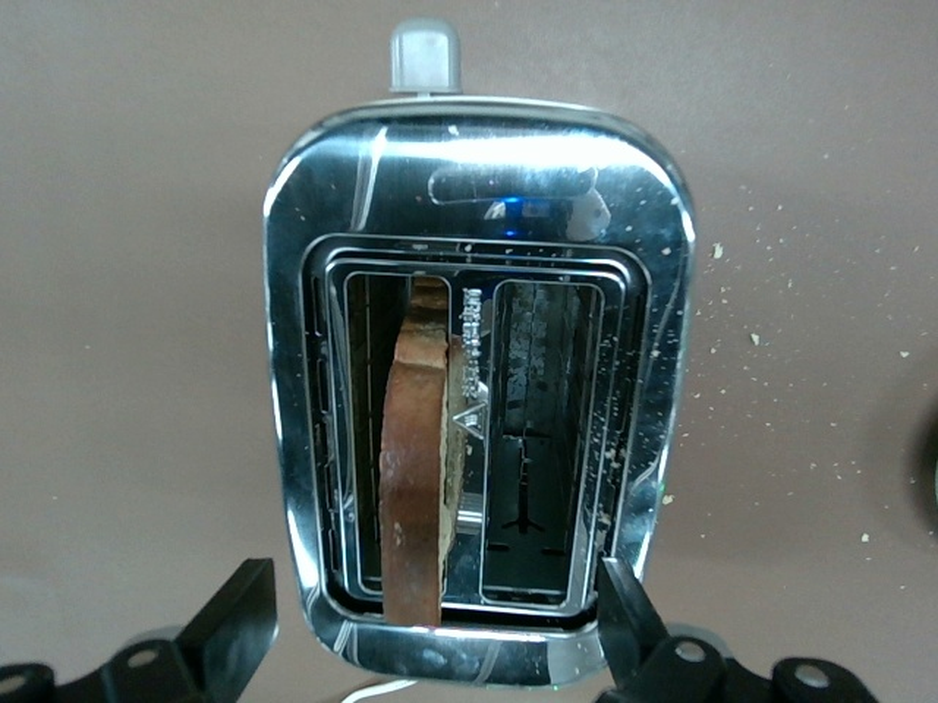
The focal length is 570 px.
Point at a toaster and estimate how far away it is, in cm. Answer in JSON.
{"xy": [506, 233], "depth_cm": 18.4}
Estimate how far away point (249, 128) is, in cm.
35.4
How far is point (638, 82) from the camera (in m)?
0.329
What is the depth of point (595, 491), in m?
0.217
